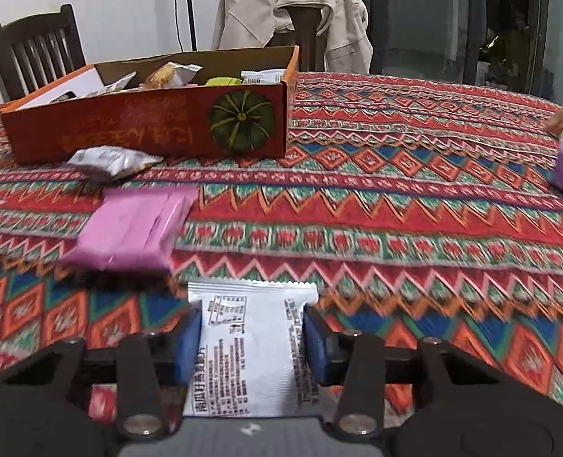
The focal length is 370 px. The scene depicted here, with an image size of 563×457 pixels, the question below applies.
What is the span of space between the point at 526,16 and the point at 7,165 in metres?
4.045

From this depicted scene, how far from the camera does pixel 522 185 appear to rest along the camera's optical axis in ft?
0.932

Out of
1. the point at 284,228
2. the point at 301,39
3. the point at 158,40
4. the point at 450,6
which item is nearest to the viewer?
the point at 284,228

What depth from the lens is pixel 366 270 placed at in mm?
204

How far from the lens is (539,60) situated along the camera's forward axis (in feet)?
5.374

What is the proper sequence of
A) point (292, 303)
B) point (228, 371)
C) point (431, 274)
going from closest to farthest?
point (228, 371)
point (292, 303)
point (431, 274)

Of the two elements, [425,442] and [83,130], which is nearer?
[425,442]

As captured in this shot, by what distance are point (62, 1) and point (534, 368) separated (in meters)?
1.462

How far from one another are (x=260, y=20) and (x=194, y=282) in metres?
1.192

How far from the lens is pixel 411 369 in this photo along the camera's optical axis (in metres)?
0.087

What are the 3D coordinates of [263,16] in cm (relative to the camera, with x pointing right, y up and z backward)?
(-4.7, 71.2, -108.6)

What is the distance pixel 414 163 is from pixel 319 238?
142mm

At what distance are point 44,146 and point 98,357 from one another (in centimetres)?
34.6

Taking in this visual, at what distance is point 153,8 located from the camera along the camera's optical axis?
5.246ft

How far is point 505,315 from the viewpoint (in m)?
0.170

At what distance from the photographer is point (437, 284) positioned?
193 millimetres

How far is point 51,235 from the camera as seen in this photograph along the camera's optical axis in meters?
0.235

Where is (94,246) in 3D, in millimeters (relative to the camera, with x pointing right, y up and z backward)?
(-108, -10, -193)

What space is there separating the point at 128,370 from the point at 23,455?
0.114 ft

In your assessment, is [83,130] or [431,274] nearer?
[431,274]

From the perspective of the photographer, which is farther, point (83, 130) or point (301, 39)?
point (301, 39)

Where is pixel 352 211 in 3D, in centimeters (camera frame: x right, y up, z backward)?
(4.9, 1.2, -25.2)

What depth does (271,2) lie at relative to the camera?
1.060 metres
